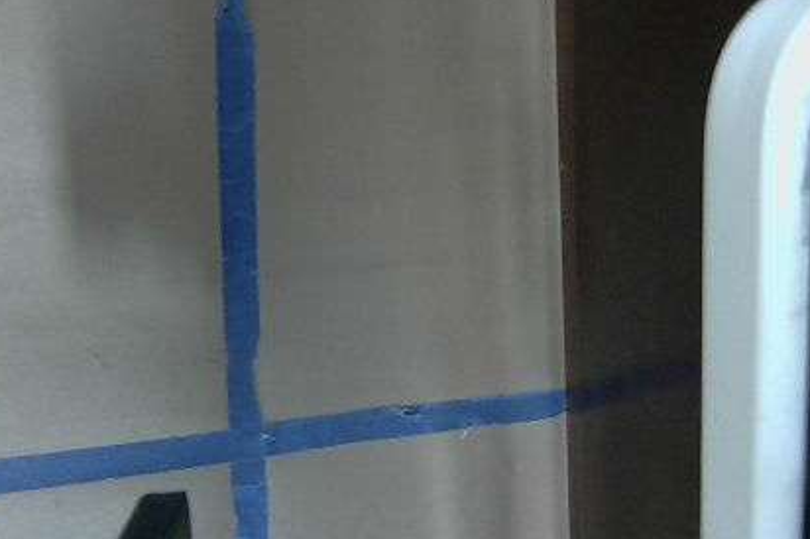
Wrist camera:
Q: The white handle is on the left or the right of the end effector?
A: right
Q: distance from camera to the white handle? Report lengths in cm. No need to be exact.
A: 13 centimeters
Q: Which vertical adjustment, up or down in the camera picture, aims the jaws straight at the white handle?
A: up
